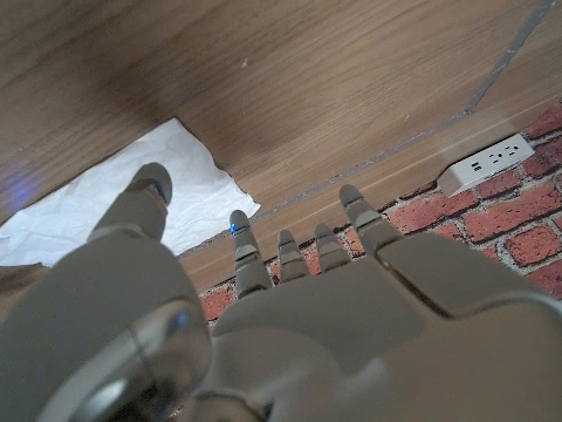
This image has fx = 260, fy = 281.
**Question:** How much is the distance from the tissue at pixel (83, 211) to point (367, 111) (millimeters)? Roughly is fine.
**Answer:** about 263 mm

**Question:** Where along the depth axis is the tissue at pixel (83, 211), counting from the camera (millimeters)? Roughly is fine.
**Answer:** about 202 mm

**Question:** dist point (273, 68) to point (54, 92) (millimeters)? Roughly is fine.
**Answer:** about 120 mm

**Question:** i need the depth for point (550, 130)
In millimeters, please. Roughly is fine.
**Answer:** about 604 mm

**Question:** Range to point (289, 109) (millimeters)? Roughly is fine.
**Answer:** about 209 mm

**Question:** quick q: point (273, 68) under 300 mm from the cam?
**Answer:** yes

